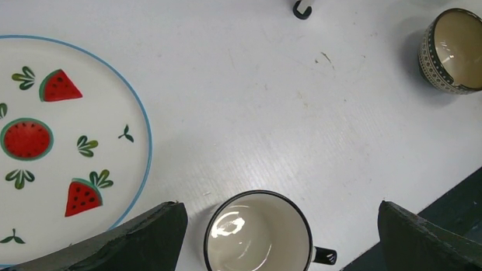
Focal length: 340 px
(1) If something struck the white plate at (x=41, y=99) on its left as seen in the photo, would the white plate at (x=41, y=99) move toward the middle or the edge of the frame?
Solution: The middle.
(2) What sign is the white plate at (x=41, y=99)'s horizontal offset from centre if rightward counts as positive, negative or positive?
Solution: Negative.
